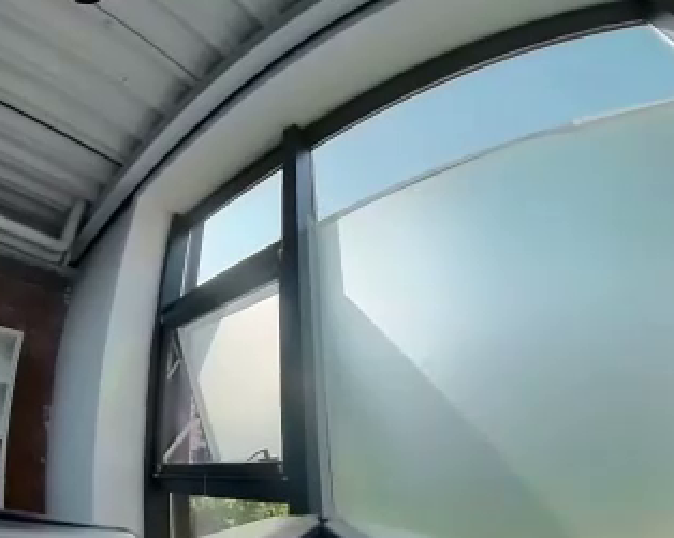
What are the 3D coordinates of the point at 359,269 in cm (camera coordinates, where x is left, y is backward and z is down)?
(-7.5, -109.9, -0.1)

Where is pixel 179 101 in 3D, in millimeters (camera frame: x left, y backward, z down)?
(834, -1676, -952)

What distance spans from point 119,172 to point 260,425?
1814 mm

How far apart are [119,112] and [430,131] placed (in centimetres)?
162.7

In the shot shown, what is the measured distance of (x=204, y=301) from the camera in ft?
4.67

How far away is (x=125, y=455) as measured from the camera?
110.1 cm

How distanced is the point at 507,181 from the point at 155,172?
67.18 inches

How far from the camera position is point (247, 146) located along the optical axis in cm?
162.6

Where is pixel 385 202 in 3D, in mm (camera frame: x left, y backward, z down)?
(-168, -1168, -236)

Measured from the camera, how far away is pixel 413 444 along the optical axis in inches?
29.28

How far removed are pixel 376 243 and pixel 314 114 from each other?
0.79 metres

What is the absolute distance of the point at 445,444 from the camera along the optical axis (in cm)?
70.1

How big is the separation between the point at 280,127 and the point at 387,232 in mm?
843

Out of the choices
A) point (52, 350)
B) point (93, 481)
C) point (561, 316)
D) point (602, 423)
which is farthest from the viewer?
point (52, 350)

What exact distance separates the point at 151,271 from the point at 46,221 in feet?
4.31

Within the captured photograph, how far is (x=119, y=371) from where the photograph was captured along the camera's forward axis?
126.4 centimetres

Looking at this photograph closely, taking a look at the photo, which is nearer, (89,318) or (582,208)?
(582,208)

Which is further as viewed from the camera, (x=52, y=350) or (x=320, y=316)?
(x=52, y=350)

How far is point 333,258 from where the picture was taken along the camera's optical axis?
118.4cm

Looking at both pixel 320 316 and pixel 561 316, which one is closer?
pixel 561 316

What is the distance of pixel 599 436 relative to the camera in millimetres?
531

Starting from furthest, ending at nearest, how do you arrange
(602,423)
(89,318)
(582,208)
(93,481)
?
(89,318), (93,481), (582,208), (602,423)

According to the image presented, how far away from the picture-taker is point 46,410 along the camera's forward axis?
1616mm
